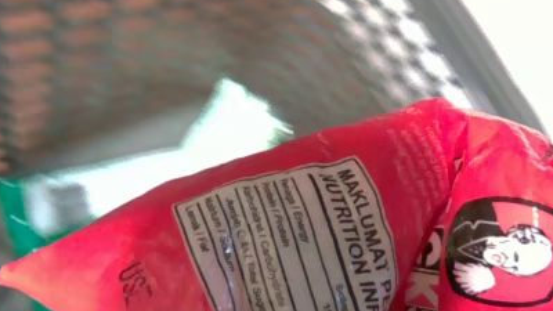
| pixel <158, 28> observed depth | 0.349 metres |
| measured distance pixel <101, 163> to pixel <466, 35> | 0.355 metres |
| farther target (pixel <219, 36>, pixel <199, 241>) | pixel <219, 36> |
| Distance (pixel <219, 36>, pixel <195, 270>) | 0.369 metres |
